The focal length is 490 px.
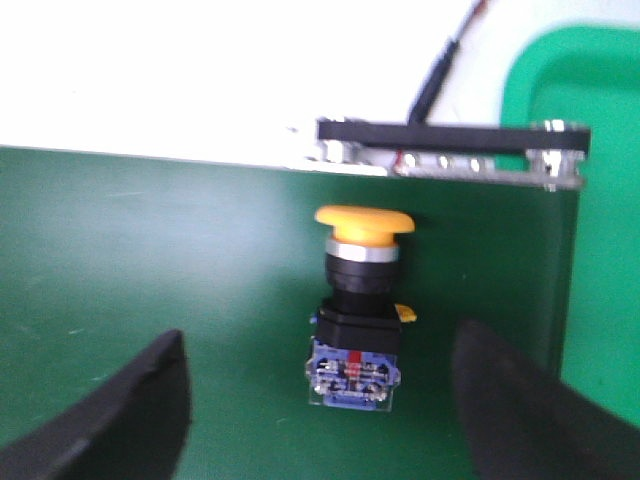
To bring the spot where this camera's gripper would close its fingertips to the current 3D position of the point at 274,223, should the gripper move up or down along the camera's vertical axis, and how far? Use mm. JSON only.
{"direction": "up", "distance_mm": 34}

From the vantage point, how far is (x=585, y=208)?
0.280 metres

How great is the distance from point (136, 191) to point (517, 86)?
18.9cm

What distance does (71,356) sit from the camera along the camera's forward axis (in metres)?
0.216

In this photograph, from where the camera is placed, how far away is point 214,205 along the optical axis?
8.37 inches

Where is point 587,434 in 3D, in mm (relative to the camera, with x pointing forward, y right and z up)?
(70, 37, -29)

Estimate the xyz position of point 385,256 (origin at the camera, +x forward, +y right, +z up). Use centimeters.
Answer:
(20.0, 2.5, -1.1)

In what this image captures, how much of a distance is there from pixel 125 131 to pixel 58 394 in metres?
0.137

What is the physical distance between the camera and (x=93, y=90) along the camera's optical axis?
270 millimetres

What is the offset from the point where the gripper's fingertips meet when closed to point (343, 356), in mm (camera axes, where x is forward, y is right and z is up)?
(87, 8, -21)

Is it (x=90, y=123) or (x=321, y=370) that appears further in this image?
(x=90, y=123)

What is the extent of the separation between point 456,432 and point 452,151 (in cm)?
12.5

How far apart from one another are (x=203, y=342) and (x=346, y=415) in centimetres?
7.1

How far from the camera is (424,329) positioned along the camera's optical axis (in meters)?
0.216

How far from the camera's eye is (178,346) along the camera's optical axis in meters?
0.103

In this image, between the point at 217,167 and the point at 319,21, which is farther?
the point at 319,21

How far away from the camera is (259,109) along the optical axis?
27.0cm

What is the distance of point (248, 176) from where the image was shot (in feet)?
0.694

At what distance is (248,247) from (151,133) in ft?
0.339

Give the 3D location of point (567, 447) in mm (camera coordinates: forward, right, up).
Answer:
(68, 33, -30)

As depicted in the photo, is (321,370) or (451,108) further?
(451,108)

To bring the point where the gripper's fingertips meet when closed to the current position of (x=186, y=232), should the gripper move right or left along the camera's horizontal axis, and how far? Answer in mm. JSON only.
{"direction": "left", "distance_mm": 60}

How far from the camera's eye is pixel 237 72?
0.270 metres

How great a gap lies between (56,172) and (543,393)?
206 mm

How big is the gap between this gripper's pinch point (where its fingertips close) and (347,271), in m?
0.084
